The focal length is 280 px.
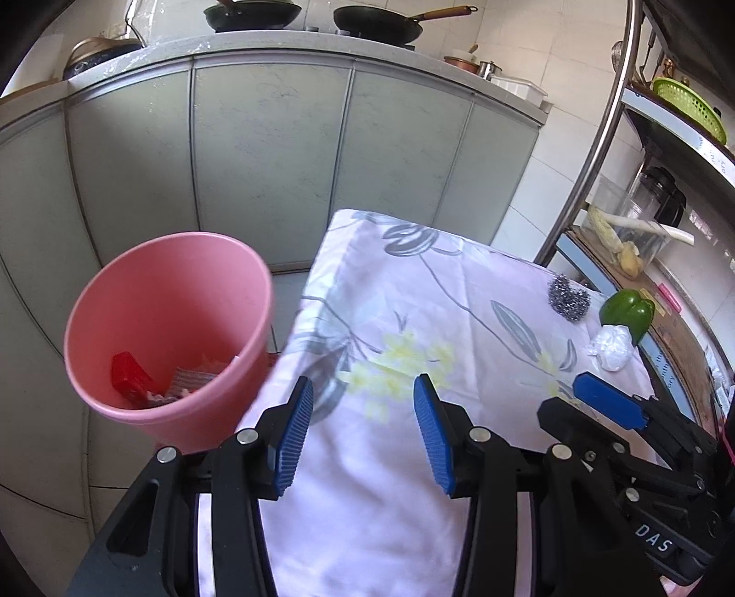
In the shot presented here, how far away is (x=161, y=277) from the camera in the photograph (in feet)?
0.914

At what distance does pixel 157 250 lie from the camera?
0.858 feet

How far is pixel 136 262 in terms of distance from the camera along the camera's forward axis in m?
0.247

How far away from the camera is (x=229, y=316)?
343 mm

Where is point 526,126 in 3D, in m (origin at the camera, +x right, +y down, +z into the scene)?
(0.602, -0.696, 0.762)

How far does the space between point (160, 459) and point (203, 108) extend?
2.413ft

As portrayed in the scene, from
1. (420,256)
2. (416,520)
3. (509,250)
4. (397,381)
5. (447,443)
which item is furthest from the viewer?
(509,250)

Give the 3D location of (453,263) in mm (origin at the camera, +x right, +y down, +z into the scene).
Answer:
(111, -62, 343)

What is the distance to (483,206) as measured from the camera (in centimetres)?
101.5

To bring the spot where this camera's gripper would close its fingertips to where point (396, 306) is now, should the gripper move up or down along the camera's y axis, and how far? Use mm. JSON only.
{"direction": "up", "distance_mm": 41}

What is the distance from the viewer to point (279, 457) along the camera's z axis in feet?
0.235

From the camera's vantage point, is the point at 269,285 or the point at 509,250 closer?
the point at 269,285

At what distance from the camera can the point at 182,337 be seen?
0.339m

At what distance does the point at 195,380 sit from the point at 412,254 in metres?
0.324

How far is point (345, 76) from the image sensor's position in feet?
1.720

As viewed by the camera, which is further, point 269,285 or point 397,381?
point 269,285

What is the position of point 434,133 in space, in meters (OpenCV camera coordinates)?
(0.210, -0.544, 0.721)

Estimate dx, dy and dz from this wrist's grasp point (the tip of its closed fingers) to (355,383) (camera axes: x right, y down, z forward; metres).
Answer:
(-0.007, 0.019, 0.077)

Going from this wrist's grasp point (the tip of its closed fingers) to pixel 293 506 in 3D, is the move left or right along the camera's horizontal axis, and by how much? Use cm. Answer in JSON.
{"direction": "left", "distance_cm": 4.1}

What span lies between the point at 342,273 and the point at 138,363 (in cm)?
28.2

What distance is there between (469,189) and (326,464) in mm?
1033

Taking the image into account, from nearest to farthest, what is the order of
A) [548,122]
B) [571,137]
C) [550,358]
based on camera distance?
[550,358] → [571,137] → [548,122]

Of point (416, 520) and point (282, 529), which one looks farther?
point (416, 520)

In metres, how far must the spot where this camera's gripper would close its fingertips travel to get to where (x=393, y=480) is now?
0.082

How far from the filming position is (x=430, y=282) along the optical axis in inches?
12.20

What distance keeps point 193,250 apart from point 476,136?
0.908 metres

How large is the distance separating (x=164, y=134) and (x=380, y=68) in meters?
0.566
